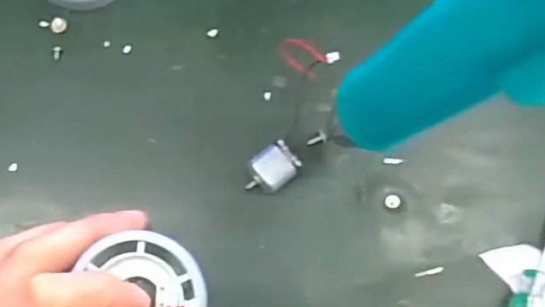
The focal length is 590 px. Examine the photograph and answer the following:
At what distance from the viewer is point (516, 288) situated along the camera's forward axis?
0.311 m

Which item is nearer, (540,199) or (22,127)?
(22,127)

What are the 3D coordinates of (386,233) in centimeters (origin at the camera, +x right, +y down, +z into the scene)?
(5.5, 4.0, 31.1)

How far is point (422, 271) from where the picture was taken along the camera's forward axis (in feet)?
1.011

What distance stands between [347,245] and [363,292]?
2.4 centimetres

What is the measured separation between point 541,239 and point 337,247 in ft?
0.319

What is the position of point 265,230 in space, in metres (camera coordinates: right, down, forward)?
(-0.004, 0.039, 0.301)

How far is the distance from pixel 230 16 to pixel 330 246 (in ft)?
0.432

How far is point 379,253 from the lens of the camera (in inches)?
12.08

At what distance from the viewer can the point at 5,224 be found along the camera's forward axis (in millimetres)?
281

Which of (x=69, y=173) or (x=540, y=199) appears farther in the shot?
(x=540, y=199)

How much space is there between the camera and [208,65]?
317mm

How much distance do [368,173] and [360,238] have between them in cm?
3.3

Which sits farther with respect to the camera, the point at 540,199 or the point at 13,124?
the point at 540,199

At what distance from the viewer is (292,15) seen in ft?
1.086

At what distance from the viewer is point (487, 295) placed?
12.22 inches

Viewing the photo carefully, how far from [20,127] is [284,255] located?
0.151 meters

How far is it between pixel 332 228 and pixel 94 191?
0.399 feet

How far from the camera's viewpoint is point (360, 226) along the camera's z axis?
12.19 inches

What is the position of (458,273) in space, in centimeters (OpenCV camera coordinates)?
(8.8, 5.9, 31.1)

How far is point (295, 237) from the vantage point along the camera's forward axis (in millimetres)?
302
